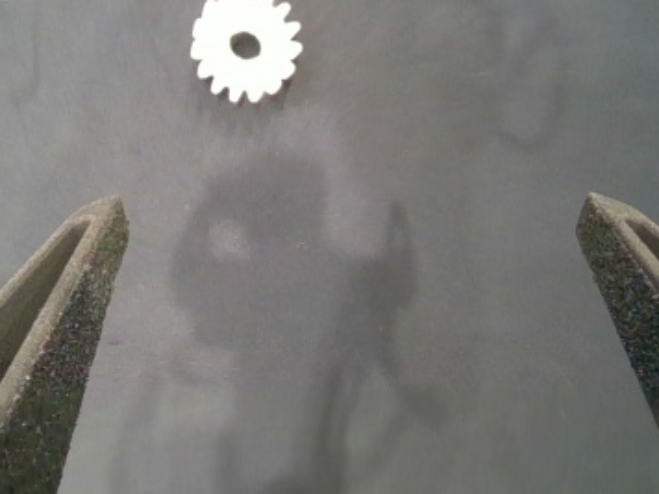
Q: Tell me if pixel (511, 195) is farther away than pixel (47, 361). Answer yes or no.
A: Yes
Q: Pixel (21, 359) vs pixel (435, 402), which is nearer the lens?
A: Pixel (21, 359)
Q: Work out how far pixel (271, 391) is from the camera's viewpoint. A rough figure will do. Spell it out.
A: Thirteen inches
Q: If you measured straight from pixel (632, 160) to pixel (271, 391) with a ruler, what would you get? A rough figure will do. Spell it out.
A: Nine inches
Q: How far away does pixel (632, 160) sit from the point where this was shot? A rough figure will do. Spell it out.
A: Thirteen inches
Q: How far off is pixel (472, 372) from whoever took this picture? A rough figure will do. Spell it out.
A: Thirteen inches
